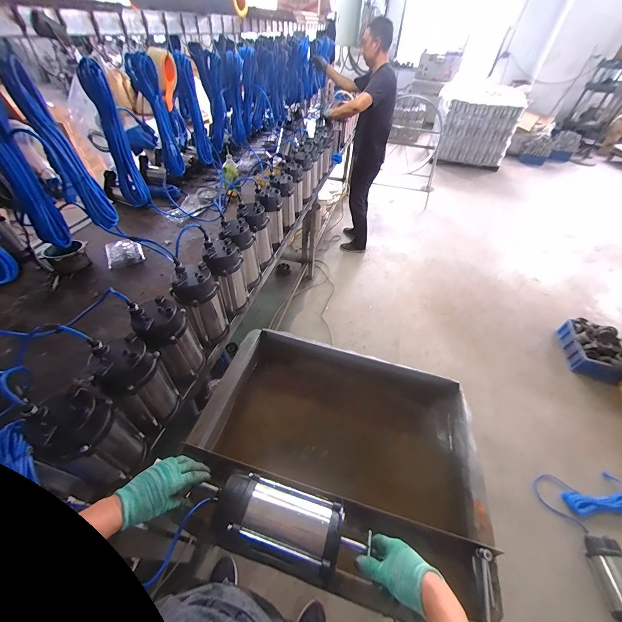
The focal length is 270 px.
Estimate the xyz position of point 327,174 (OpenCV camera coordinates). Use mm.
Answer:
(112, -946, 1902)

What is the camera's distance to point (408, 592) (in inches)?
16.77

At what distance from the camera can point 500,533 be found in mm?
1221

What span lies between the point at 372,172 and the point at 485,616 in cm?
252.5

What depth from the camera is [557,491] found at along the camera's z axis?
4.363 feet

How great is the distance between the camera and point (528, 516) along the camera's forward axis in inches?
50.10

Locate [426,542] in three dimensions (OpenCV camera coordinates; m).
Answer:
(0.256, 0.513, 0.609)

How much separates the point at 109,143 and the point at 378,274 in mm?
2038

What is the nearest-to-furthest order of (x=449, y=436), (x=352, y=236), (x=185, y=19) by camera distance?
(x=449, y=436)
(x=185, y=19)
(x=352, y=236)

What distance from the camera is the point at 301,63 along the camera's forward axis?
69.90 inches

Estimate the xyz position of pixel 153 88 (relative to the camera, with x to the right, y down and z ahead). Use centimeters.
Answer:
(-48.9, -69.2, 85.3)

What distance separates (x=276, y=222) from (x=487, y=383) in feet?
5.399

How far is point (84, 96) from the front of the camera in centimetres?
69.4

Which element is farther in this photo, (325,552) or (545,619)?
(545,619)

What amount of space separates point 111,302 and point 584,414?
2.579m

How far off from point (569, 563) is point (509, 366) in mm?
1017

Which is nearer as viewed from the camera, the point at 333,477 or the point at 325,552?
the point at 325,552

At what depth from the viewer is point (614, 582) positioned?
1071mm

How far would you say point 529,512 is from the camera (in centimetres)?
128.6

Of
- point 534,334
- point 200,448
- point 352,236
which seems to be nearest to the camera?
point 200,448

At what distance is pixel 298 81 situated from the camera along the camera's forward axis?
5.953 ft

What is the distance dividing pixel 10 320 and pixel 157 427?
734 millimetres
